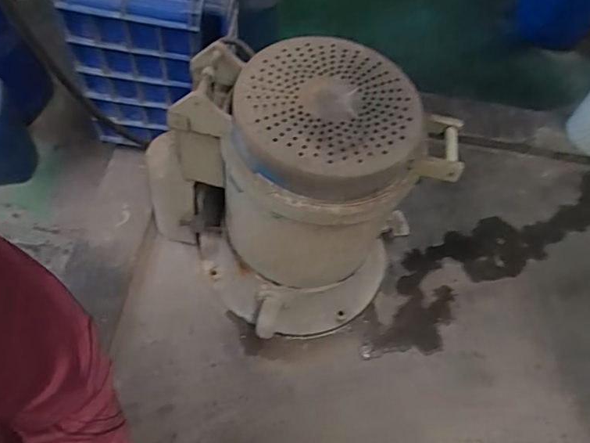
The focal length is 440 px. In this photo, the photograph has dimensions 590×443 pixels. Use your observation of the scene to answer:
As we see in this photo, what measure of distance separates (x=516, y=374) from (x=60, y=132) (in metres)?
1.870

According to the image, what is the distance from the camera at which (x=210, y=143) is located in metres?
1.116

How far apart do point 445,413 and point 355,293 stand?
0.441 m

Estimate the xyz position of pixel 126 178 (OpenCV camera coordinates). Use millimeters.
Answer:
(-611, -157, 1597)

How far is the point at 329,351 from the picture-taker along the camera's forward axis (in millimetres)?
1364

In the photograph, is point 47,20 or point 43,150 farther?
point 43,150

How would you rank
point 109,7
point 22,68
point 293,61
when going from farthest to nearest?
point 22,68 → point 109,7 → point 293,61

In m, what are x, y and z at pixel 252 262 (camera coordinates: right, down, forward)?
(-0.124, 0.118, 1.279)

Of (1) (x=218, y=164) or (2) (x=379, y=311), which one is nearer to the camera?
(1) (x=218, y=164)

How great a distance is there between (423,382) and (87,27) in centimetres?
140.3

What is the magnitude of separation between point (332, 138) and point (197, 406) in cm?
85.9

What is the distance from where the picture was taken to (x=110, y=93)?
4.512 feet

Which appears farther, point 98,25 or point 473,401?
point 473,401

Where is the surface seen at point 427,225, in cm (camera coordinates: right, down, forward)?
(49.1, 1.3, 166.6)

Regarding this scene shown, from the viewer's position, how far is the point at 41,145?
5.594ft

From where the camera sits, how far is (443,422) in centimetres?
131.4

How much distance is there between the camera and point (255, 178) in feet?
3.097

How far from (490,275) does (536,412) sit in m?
0.452

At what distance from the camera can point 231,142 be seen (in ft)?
3.181

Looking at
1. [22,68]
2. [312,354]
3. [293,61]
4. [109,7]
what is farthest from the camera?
[22,68]

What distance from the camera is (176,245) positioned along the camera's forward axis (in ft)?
4.750

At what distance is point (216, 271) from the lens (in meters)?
1.413

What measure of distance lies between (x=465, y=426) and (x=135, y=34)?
1.441 meters
